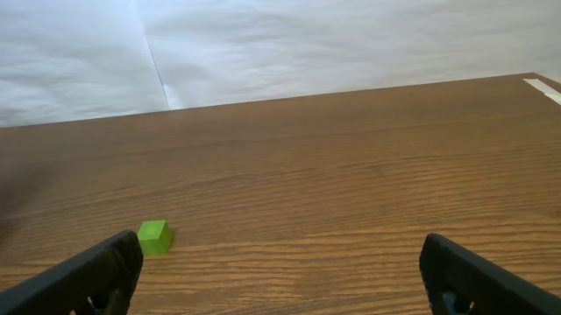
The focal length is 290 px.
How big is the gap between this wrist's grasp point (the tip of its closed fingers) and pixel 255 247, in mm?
220

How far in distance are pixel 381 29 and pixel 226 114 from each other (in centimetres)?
34.5

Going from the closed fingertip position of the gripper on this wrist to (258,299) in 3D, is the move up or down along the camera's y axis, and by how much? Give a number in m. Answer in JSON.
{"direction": "down", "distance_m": 0.097}

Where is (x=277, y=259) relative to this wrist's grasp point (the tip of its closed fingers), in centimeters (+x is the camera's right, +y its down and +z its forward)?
(-0.4, 7.2, 19.3)

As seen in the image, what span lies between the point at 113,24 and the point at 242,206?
44.2 centimetres

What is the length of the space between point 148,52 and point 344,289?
0.548 m

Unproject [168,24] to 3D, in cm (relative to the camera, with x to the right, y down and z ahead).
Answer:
(-21.0, -25.5, 53.2)

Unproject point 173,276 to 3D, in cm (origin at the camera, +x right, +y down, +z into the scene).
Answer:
(-10.7, 11.7, 28.5)

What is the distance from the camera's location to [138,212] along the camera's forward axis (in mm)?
368

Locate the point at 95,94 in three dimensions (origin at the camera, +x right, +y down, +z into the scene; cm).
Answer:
(-39.5, -14.3, 60.6)

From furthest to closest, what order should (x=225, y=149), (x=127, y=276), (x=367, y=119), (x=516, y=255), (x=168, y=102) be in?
1. (x=168, y=102)
2. (x=367, y=119)
3. (x=225, y=149)
4. (x=516, y=255)
5. (x=127, y=276)

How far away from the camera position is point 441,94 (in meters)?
0.559

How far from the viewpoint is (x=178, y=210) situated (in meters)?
0.364

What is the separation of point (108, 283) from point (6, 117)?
2.593 feet

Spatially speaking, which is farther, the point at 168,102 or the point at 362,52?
the point at 168,102

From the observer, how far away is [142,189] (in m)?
0.406

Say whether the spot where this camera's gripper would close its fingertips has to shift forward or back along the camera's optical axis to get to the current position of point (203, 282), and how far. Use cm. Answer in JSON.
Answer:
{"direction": "forward", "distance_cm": 17.9}

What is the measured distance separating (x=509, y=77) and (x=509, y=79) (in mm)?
12

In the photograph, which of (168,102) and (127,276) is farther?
(168,102)

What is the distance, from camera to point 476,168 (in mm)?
375

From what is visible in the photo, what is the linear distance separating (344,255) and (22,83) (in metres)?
0.718

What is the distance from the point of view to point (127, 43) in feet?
1.799

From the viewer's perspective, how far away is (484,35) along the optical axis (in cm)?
56.0

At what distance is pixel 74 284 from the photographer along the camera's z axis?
0.234ft

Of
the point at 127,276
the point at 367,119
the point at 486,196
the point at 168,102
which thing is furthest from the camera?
the point at 168,102

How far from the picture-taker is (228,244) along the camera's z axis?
0.312 meters

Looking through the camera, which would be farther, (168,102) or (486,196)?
(168,102)
